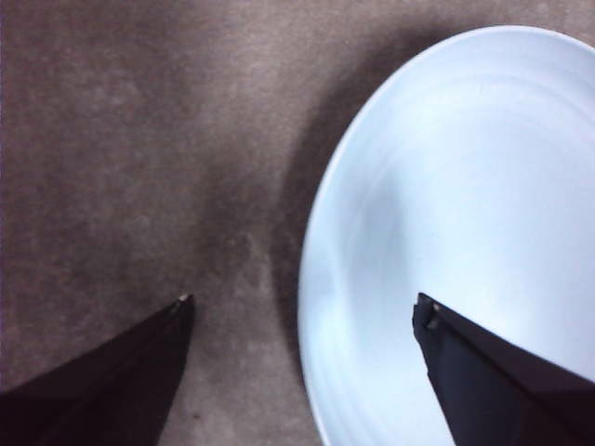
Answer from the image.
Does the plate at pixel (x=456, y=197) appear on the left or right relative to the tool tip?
Right.
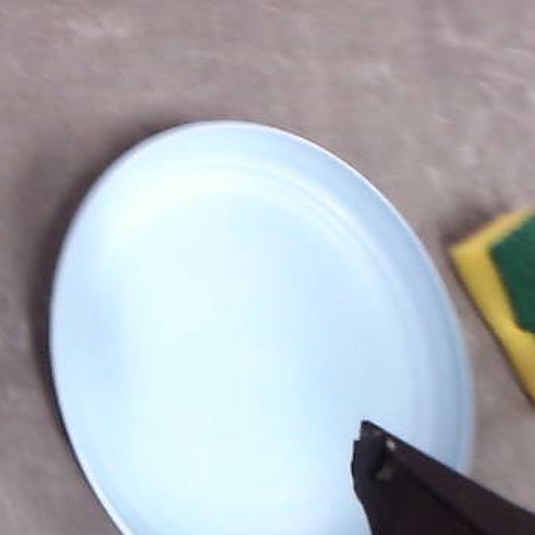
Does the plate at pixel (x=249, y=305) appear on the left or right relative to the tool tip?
Right.
